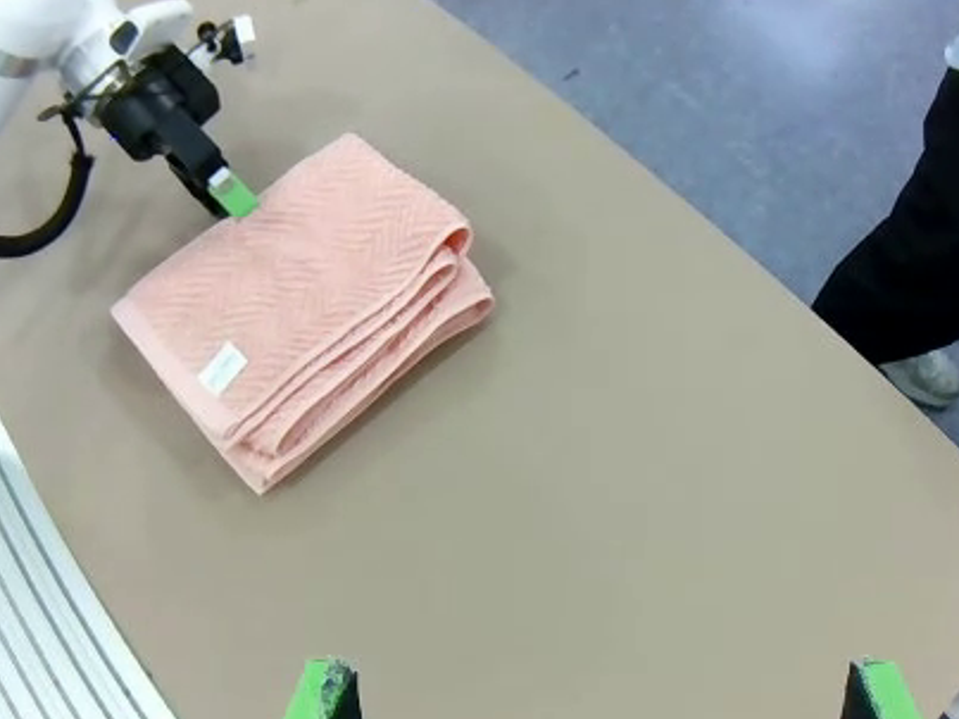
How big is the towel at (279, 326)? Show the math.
True span ≈ 25.5 cm
Endpoints: (181, 403), (442, 199)
Span in the image = sqrt((442 - 181)^2 + (403 - 199)^2) = 331 px
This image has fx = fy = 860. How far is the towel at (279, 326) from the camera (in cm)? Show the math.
Distance from the camera = focal length * true span / span in the image = 860 * 25.5 / 331 = 66.3 cm
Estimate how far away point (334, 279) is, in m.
0.642
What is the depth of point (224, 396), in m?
0.607
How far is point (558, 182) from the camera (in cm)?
75.7
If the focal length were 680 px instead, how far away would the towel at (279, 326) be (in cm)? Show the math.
Distance from the camera = focal length * true span / span in the image = 680 * 25.5 / 331 = 52.4 cm
